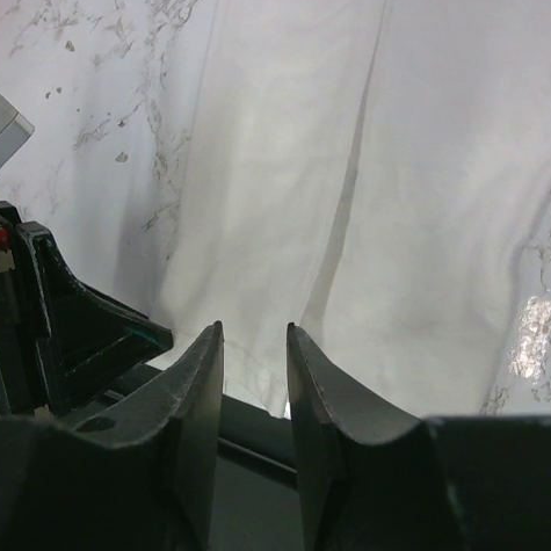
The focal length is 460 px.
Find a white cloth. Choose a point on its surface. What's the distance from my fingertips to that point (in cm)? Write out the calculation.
Where the fingertips would meet: at (254, 337), depth: about 14.9 cm
White cloth: at (479, 92), depth: about 23.1 cm
Forward = object depth - fingertip depth = 23.1 - 14.9 = 8.2 cm
Right of the fingertips: about 11.5 cm
Down from the fingertips: about -11.4 cm
Straight-line distance = sqrt(forward^2 + right^2 + down^2) = sqrt(8.2^2 + 11.5^2 + (-11.4)^2) = 18.2 cm
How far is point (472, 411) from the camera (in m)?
0.23
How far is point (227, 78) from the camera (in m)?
0.29
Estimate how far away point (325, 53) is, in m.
0.26
